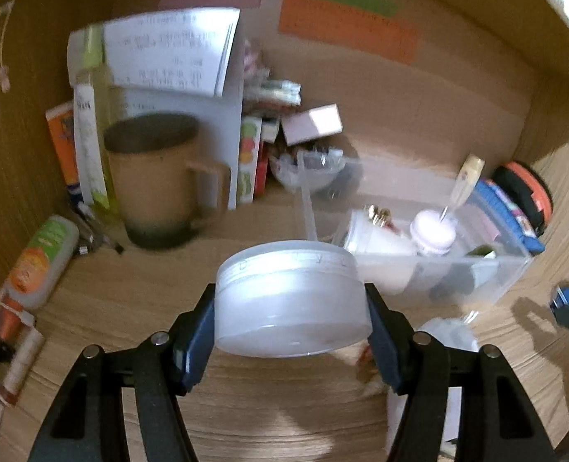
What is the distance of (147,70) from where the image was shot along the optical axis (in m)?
0.16

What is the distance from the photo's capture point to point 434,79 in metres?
0.29

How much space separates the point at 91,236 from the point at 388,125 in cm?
42.6

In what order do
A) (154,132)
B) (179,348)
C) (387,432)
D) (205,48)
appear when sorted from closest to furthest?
(179,348), (387,432), (205,48), (154,132)

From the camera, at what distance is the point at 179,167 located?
18.3cm

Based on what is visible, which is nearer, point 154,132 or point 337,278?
point 337,278

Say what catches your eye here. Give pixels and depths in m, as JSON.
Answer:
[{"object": "wooden desk", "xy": [251, 431], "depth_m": 0.122}]

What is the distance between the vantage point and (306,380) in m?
0.16

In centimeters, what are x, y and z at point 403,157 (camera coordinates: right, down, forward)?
(20.1, -12.4, 38.5)

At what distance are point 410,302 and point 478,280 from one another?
7.6cm

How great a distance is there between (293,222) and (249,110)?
13.4cm

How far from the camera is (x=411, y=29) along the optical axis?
9.68 inches

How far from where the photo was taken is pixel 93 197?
22.7 cm

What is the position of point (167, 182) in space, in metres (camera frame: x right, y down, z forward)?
(-0.092, -0.038, 0.183)

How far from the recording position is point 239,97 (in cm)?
20.8

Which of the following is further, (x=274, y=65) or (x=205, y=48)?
(x=274, y=65)

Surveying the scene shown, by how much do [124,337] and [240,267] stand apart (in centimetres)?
14.5

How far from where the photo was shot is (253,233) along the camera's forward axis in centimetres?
26.7
